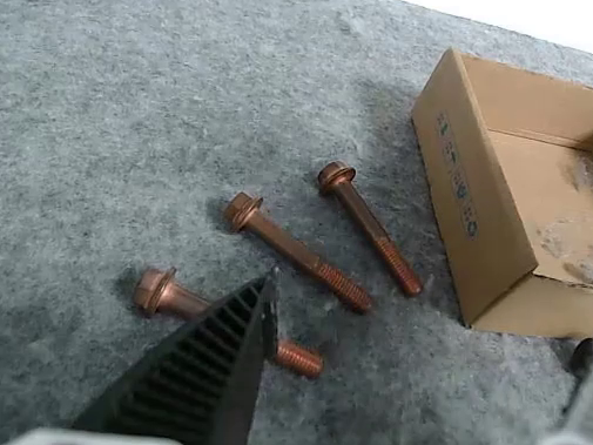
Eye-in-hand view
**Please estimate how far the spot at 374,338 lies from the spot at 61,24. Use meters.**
0.253 meters

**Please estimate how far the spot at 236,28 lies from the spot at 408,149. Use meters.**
0.145 meters

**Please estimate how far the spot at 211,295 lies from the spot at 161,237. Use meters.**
0.036 meters

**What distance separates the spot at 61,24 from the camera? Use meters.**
0.312 meters

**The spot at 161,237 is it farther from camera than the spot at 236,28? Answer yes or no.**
No

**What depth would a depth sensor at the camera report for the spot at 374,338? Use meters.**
0.228 meters

